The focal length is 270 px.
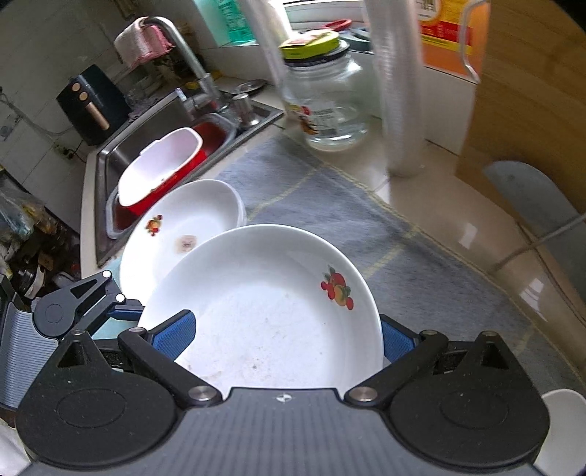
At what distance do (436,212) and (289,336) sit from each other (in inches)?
8.00

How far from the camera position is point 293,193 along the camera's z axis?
32.5 centimetres

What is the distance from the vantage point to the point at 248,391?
0.193ft

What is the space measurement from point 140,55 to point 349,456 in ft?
2.21

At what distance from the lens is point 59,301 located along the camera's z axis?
0.541 ft

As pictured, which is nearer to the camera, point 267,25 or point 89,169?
point 267,25

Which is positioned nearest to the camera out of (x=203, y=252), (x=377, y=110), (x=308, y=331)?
(x=308, y=331)

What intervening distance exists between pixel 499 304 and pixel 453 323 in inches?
1.96

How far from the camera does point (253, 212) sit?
32.7 centimetres

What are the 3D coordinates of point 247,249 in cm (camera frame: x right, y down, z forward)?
(-2.3, -0.1, 17.8)

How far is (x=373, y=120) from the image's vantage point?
358 millimetres

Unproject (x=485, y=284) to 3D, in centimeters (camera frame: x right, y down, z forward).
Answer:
(18.3, 3.1, 19.6)

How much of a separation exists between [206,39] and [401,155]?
680 mm

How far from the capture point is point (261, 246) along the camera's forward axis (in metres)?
0.17

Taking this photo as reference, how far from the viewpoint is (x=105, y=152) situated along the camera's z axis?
2.521 feet

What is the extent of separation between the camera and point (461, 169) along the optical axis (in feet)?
0.64

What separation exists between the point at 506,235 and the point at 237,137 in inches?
17.33

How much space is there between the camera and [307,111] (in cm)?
29.9

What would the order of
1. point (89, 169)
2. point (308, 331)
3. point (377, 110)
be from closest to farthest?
point (308, 331) < point (377, 110) < point (89, 169)

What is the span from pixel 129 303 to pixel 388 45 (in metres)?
0.31

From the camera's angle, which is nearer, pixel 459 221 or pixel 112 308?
pixel 112 308

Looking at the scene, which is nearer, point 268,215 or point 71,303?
point 71,303

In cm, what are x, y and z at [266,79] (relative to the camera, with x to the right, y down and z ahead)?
(-3.7, -39.1, 53.9)
